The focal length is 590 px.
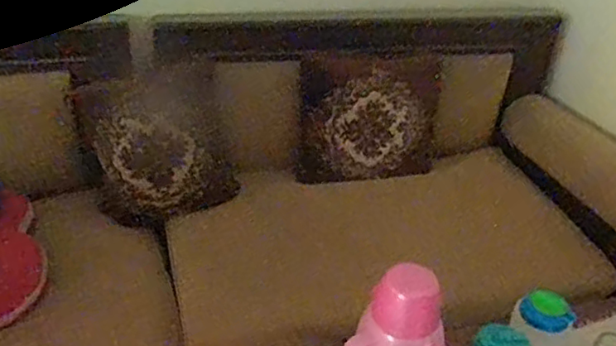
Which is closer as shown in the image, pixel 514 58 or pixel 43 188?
pixel 43 188

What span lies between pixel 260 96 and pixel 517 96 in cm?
80.2

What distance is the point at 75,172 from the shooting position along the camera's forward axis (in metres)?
1.373

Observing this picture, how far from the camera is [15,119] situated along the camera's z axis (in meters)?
1.379

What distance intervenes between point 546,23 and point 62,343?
1.509 m

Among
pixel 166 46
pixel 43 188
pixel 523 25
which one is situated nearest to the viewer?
pixel 43 188

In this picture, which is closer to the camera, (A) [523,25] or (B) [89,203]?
(B) [89,203]

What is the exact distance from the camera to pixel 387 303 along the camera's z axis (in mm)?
791

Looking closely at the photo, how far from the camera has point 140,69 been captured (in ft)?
4.778

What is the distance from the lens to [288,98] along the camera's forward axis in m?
1.594

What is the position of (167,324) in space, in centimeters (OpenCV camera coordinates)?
(-33.6, 36.4, 142.3)

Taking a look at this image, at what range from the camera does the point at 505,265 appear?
5.042 ft

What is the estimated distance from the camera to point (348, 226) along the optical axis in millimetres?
1599

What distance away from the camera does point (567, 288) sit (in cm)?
145.4

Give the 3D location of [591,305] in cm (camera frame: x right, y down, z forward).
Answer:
(67.7, 31.5, 141.9)

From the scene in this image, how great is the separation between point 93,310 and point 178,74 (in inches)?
23.80

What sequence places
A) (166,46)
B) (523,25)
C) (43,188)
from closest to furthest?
(43,188)
(166,46)
(523,25)

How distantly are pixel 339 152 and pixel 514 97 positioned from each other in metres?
0.628

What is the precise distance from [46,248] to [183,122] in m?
0.436

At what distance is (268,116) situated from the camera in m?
1.594

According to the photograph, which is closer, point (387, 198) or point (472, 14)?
point (387, 198)

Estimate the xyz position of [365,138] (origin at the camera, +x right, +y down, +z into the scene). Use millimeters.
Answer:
(152, -91, 1571)

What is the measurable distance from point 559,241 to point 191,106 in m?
0.993
